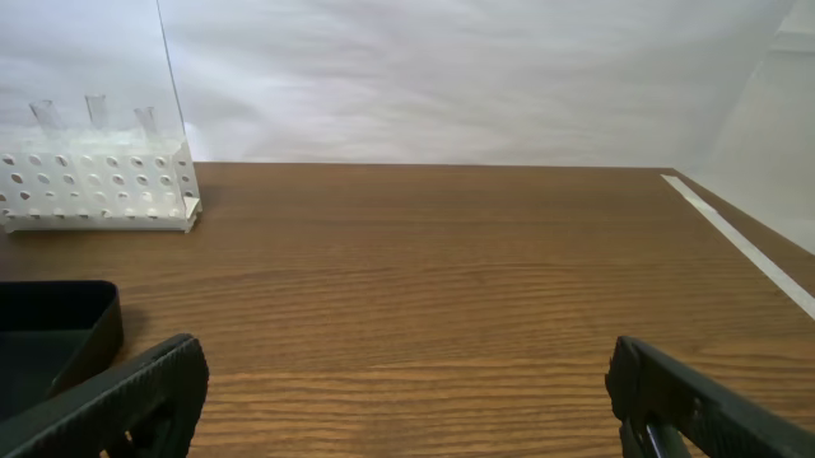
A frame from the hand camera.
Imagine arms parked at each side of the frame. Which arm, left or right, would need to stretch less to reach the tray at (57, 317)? Left.
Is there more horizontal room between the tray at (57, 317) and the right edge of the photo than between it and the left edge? Yes.
